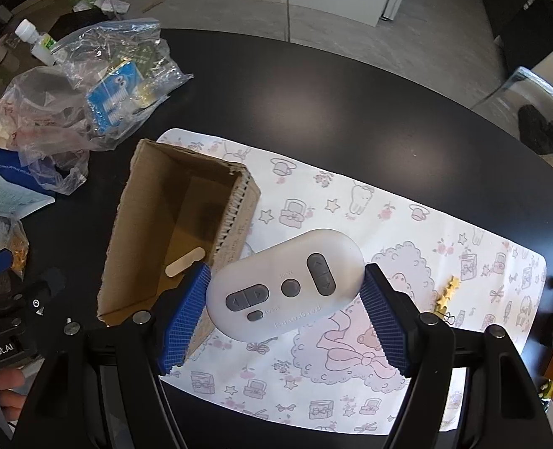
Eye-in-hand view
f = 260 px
depth at the point at (431, 52) (mm) ... 1083
depth at the point at (135, 304) (mm) ... 284
nearer the camera, the white oval remote at pixel (282, 283) or the patterned mat at pixel (429, 252) ... white oval remote
farther from viewpoint the open cardboard box at pixel (148, 202) vs the point at (351, 278) ... open cardboard box at pixel (148, 202)
the open cardboard box at pixel (148, 202) to the white oval remote at pixel (282, 283) dist (mm) ... 216
depth reading for the point at (345, 311) (mm) ... 334
est. distance the point at (351, 278) to the patterned mat at pixel (429, 252) (mm) ... 295
measured depth of the point at (450, 260) (mm) ... 329
